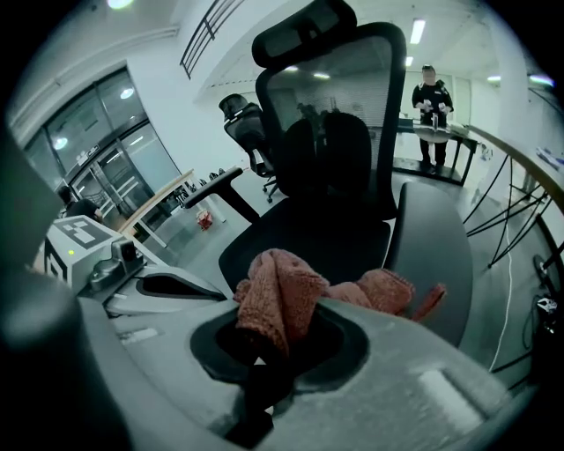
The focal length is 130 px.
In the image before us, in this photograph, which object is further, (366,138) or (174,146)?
(174,146)

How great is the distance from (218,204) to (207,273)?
1447mm

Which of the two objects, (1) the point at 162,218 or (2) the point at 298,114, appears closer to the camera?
(2) the point at 298,114

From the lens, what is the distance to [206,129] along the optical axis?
2.816 meters

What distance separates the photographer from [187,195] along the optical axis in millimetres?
2839

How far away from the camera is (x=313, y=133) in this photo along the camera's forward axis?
35.1 cm

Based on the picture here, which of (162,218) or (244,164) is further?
(244,164)

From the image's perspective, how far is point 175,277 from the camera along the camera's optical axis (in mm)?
108

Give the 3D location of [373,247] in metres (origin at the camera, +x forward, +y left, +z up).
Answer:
(0.323, -0.248, -0.059)

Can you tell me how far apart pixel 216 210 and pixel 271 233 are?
1345 millimetres

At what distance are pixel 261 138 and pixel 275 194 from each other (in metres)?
0.733

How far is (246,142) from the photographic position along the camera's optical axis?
4.004ft

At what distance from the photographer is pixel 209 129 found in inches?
112.63

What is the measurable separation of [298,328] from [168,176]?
4.269 meters

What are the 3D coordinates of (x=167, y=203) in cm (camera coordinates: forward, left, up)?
(289.3, 307.4, 60.6)

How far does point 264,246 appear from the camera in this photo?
0.459m

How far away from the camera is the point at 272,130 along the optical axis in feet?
1.461

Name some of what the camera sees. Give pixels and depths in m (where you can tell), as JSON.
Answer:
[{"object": "armrest", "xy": [433, 255]}, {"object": "glazed wall", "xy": [114, 150]}, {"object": "chair", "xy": [334, 150], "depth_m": 0.335}]
